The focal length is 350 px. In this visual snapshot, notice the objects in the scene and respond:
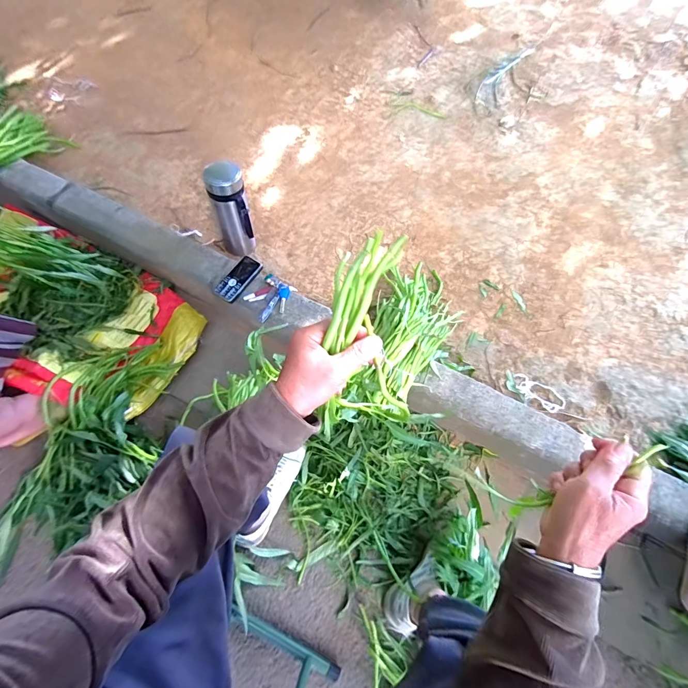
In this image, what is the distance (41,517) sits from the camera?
2.529 feet

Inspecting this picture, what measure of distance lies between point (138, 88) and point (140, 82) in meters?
0.035

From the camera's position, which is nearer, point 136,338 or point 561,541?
point 561,541

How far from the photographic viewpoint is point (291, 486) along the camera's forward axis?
789 mm

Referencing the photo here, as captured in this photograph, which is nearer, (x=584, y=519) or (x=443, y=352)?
(x=584, y=519)

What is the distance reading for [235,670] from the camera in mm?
687

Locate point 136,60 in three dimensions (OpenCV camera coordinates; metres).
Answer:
(-0.770, -1.053, 1.308)

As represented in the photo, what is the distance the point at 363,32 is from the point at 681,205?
1332 mm

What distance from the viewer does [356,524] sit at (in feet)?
2.550

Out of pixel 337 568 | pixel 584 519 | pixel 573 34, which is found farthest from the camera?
pixel 573 34

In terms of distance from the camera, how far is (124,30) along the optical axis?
54.09 inches

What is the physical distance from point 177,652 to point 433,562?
501 mm

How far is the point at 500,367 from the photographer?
0.873 metres

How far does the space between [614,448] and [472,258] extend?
778 millimetres

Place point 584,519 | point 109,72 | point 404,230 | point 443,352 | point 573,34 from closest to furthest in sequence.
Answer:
point 584,519 → point 443,352 → point 404,230 → point 109,72 → point 573,34

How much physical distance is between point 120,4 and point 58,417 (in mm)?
1687

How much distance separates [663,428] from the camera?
2.761 feet

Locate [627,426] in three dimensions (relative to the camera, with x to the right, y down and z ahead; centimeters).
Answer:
(67.2, 19.6, 83.6)

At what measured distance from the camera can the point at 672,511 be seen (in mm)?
723

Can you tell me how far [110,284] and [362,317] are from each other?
880 millimetres

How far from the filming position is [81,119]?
1.181 meters

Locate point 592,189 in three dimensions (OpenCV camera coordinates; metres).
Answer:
(0.804, -0.499, 1.141)
